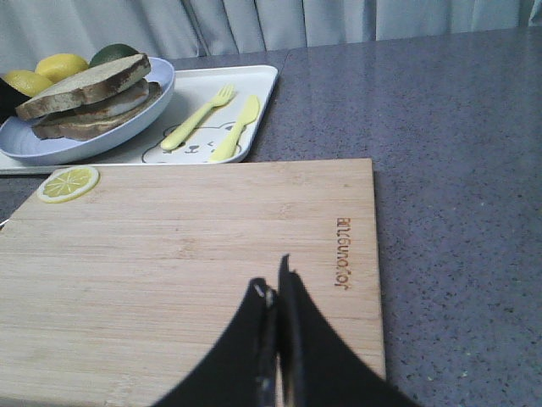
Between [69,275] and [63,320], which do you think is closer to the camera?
[63,320]

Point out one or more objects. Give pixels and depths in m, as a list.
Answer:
- yellow fork (199, 114): 0.510 m
- top bread slice (85, 80): 0.470 m
- cutting board (170, 255): 0.313 m

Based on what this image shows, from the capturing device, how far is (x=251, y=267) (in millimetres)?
291

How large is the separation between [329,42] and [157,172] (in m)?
0.415

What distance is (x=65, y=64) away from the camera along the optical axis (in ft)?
2.016

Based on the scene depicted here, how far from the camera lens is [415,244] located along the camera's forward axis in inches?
12.20

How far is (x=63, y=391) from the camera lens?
23.7 centimetres

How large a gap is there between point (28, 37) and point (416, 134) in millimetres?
722

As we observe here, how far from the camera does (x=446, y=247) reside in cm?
30.4

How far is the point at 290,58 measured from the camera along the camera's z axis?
0.663 metres

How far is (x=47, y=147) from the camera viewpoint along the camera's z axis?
1.631 feet

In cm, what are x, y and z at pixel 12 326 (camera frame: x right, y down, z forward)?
(-17.0, 8.9, 28.0)

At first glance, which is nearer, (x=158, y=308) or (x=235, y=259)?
(x=158, y=308)

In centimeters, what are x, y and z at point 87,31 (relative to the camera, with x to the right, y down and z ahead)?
(-32.1, -28.7, 74.8)

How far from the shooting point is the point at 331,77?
579mm

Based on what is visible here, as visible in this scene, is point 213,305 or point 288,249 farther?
point 288,249

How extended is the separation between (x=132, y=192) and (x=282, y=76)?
312 millimetres

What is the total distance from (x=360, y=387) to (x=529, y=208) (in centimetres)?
32.2
